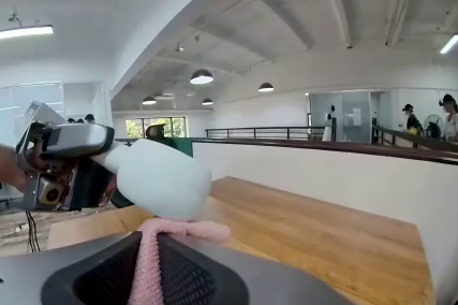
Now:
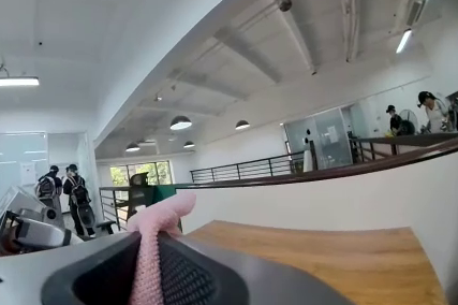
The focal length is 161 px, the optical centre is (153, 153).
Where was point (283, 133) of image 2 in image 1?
[307, 105]
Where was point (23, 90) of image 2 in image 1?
[36, 40]
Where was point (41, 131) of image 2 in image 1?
[56, 81]
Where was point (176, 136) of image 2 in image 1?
[195, 92]
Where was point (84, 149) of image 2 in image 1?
[100, 100]
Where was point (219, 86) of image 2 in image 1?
[246, 43]
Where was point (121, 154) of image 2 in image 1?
[137, 106]
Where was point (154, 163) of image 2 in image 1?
[170, 118]
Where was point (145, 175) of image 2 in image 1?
[161, 127]
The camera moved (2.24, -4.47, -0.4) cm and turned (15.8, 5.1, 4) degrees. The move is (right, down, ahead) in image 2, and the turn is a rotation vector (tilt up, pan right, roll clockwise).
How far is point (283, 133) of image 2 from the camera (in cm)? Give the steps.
Match in image 1: (307, 105)
Lens distortion: too large to triangulate
Depth by eye ≈ 460.4 cm
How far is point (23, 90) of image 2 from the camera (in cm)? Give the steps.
Match in image 1: (36, 40)
Lens distortion: too large to triangulate
Depth by eye ≈ 276.6 cm
